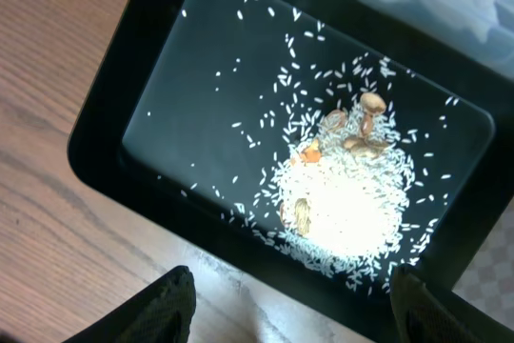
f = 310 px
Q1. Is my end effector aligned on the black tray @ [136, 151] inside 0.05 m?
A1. nope

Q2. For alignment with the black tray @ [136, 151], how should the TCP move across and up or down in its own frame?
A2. 0.122 m left, 0.021 m down

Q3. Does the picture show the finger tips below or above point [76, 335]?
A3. above

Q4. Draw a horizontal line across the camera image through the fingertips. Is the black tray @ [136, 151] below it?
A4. nope

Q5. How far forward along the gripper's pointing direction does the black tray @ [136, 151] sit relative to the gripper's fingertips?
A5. about 0.157 m

